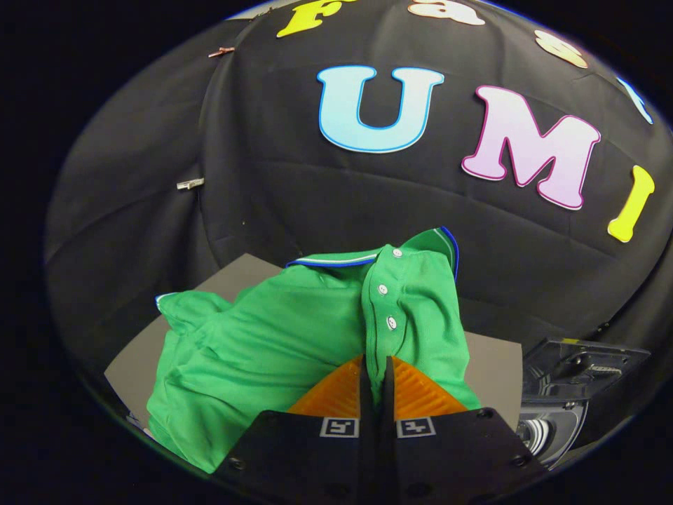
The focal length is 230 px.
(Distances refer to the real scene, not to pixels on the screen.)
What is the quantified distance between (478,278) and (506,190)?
347 millimetres

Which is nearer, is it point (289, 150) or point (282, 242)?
point (289, 150)

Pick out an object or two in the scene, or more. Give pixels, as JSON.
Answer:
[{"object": "green shirt", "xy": [290, 344]}, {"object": "washing machine", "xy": [566, 393]}, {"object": "blue-and-white trimmed collar", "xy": [337, 260]}, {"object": "grey tabletop", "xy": [493, 365]}]

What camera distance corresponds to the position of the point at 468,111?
39.1cm

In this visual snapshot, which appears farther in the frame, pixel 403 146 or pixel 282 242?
pixel 282 242

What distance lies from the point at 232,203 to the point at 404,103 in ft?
2.517

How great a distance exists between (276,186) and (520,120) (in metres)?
0.801

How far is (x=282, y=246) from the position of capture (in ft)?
2.968

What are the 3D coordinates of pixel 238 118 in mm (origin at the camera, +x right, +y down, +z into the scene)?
(-399, -559, 631)

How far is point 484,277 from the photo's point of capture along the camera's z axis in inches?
24.42

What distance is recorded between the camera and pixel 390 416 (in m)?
0.068

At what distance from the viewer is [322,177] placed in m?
0.668

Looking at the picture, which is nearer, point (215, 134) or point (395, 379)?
point (395, 379)

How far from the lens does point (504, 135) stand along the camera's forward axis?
1.244 ft

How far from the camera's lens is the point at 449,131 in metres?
0.449

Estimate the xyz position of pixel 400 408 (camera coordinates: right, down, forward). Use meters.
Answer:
(0.024, 0.079, 0.073)

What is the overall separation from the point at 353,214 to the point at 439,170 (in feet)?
0.996

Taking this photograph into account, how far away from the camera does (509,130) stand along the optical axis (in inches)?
14.29
